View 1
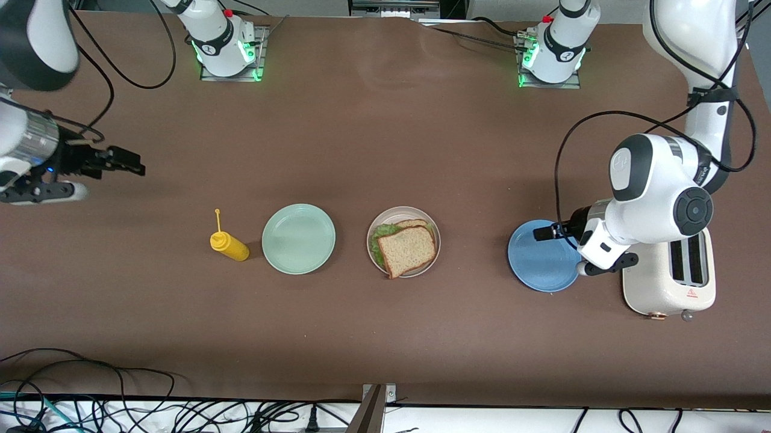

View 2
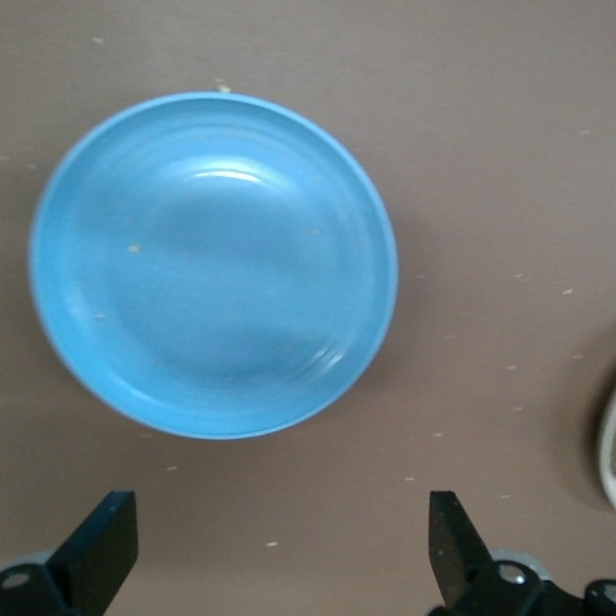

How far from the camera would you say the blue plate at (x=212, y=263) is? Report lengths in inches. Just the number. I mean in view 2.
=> 11.5
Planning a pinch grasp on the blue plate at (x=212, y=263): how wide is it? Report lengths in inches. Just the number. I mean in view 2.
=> 7.8
